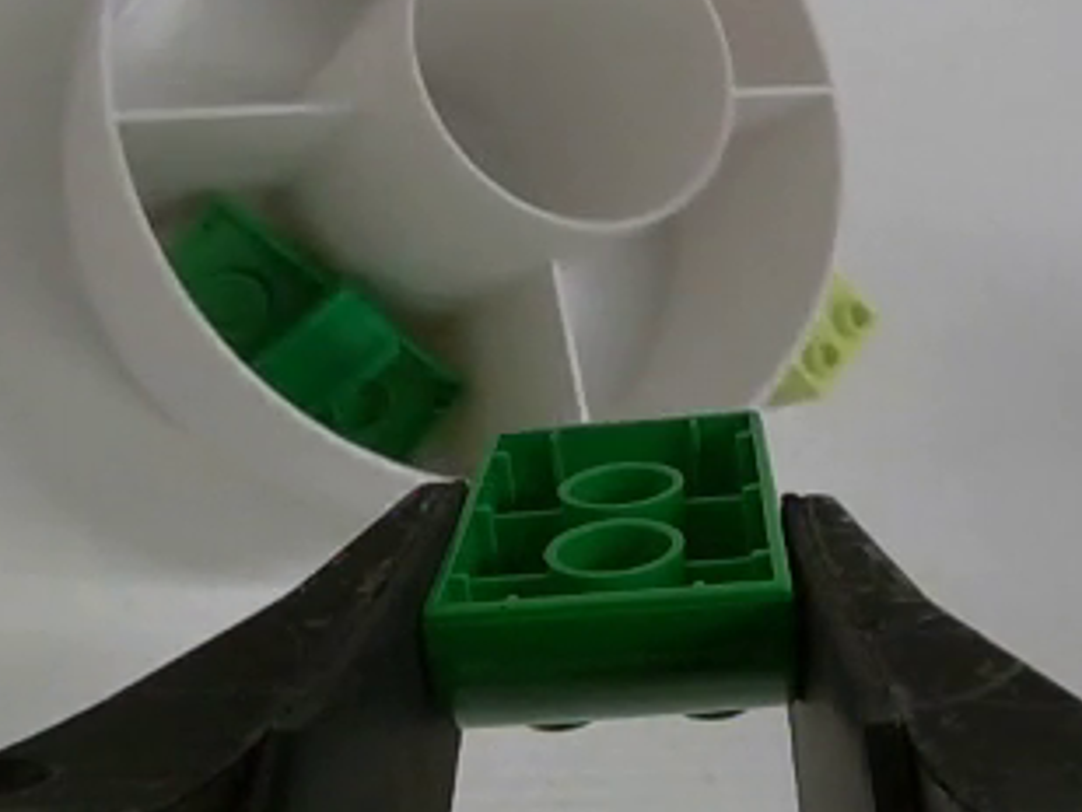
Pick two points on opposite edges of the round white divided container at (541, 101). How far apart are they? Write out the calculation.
True span ≈ 15.0 cm
Edge pixels: (78, 101), (835, 101)
Apparent span = 835 - 78 = 757 px
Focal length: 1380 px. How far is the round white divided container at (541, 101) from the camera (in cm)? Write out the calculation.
Distance from the camera = focal length · true span / apparent span = 1380 · 15.0 / 757 = 27.3 cm
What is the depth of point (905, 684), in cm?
8.9
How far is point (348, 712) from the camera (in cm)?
9.1
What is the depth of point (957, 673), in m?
0.092
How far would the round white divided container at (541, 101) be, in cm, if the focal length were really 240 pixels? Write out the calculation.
Distance from the camera = focal length · true span / apparent span = 240 · 15.0 / 757 = 4.8 cm
